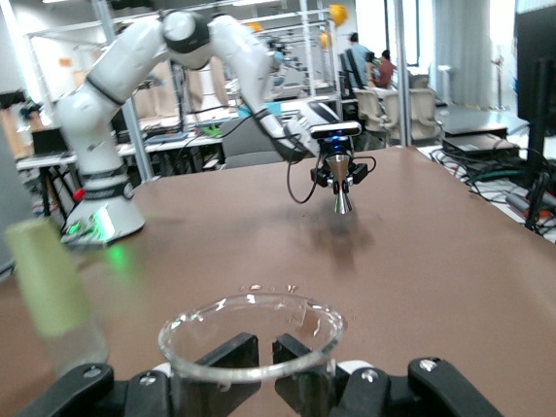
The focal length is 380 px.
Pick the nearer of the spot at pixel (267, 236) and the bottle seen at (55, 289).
bottle seen at (55, 289)
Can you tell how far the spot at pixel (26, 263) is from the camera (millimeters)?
488
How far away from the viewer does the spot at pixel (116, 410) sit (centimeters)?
10.1
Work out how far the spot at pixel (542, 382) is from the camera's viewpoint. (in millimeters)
420
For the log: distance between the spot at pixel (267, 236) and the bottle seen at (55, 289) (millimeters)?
504
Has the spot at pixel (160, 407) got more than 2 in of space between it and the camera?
yes
